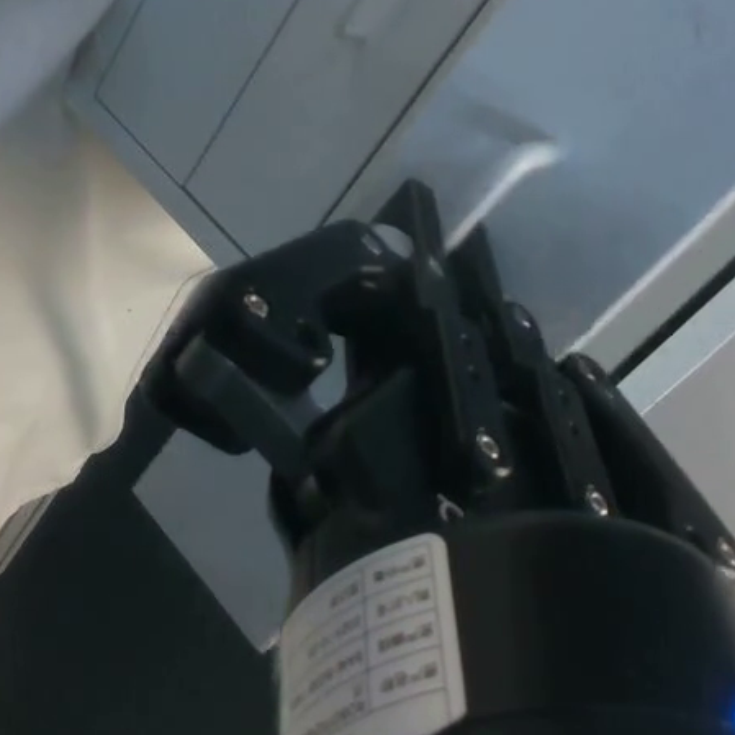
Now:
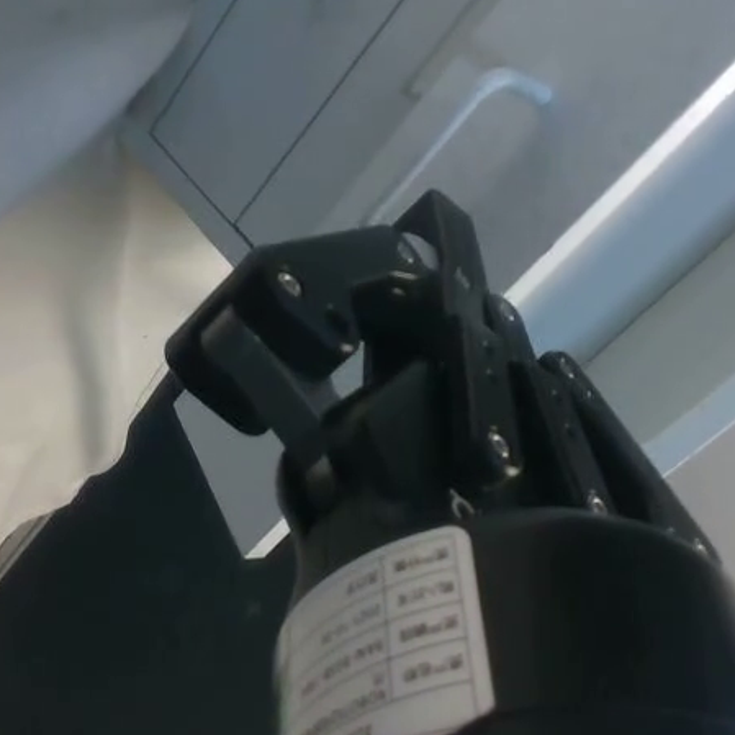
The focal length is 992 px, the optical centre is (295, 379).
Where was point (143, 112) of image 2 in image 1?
[85, 73]
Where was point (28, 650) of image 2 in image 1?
[41, 630]
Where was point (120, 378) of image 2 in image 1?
[106, 354]
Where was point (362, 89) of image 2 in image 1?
[299, 34]
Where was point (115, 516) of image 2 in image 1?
[123, 493]
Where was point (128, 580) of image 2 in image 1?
[140, 556]
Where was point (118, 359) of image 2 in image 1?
[101, 333]
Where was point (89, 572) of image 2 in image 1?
[100, 550]
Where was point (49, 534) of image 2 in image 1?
[56, 513]
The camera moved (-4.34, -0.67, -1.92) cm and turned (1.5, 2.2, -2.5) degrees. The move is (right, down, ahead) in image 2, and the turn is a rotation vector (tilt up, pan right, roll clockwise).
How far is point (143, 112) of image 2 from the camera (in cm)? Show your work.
In image 1: (85, 73)
Lens distortion: small
Without the rotation = (85, 73) rotated by (-1.5, -2.2, 2.5) degrees = (60, 89)
Disparity in x = 60 - 143 = -83 px
Pixels from centre = 60 - 295 = -235 px
Depth = (focal length * move right - pixels from centre * move ahead) / disparity = (992 * (-4.34) - (-235) * (-1.92)) / (-83) = (-4305.28 - 451.2) / (-83) = -4756.48 / (-83) = 57.3 cm
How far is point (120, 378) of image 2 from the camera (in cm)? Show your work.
In image 1: (106, 354)
Lens distortion: small
Without the rotation = (106, 354) rotated by (-1.5, -2.2, 2.5) degrees = (67, 371)
Disparity in x = 67 - 120 = -53 px
Pixels from centre = 67 - 295 = -228 px
Depth = (focal length * move right - pixels from centre * move ahead) / disparity = (992 * (-4.34) - (-228) * (-1.92)) / (-53) = (-4305.28 - 437.76) / (-53) = -4743.04 / (-53) = 89.5 cm
